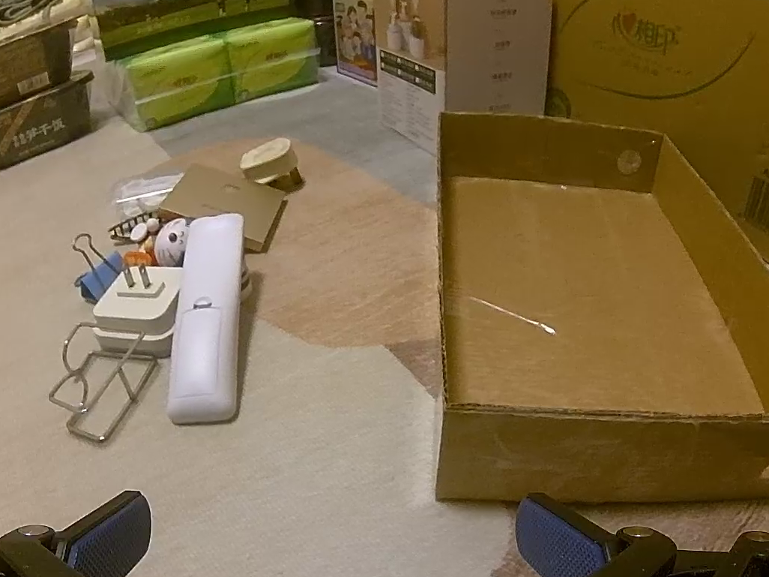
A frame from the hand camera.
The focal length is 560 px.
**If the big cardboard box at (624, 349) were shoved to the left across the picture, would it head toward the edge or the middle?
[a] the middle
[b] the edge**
[a]

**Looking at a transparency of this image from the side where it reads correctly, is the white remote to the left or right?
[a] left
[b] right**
[a]

